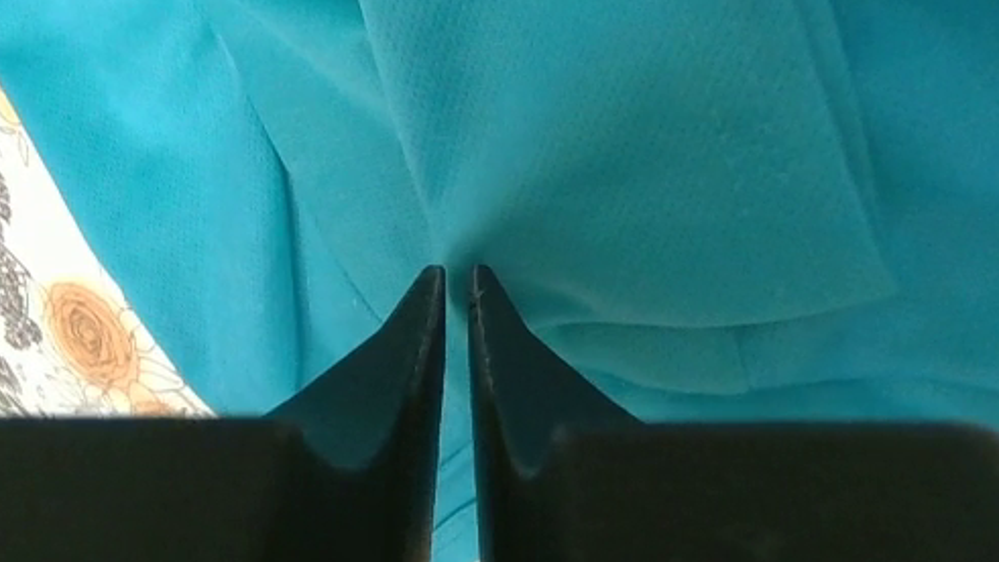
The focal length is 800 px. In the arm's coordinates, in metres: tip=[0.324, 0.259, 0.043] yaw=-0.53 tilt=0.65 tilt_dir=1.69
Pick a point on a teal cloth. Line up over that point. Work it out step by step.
Teal cloth: pixel (672, 3)
Going straight down, the gripper lands at: (502, 235)
Gap right in the image ≈ 0.033 m
Gap up in the image ≈ 0.052 m
Image right, in the arm's axes = (cos(yaw), sin(yaw)) = (cos(-0.53), sin(-0.53)) = (0.863, -0.506)
Image up, in the arm's axes = (-sin(yaw), cos(yaw)) = (0.506, 0.863)
Move = gap right × image right + gap up × image up = 0.033 × (0.863, -0.506) + 0.052 × (0.506, 0.863) = (0.055, 0.028) m
New position = tip + move = (0.324, 0.259) + (0.055, 0.028) = (0.379, 0.287) m
Distance to move = √(0.055² + 0.028²) = 0.062 m
Lined up to begin with (within 0.02 m)? 0.062 ≥ 0.02, so no
